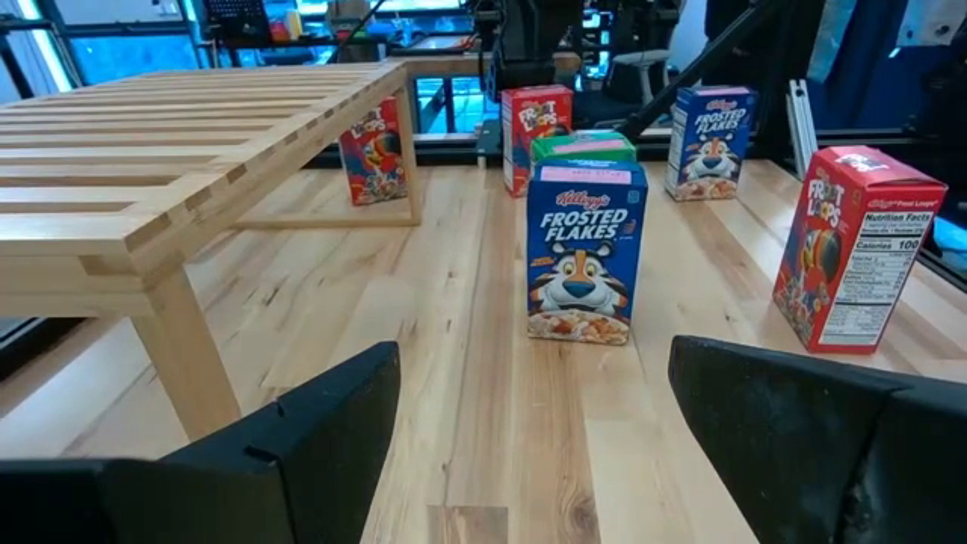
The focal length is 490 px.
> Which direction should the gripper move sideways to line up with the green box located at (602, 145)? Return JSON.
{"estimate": "right"}
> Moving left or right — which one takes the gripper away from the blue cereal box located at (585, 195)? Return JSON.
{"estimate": "left"}
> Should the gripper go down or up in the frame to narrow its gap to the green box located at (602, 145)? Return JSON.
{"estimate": "up"}
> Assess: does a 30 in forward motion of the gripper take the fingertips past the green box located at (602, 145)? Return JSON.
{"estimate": true}
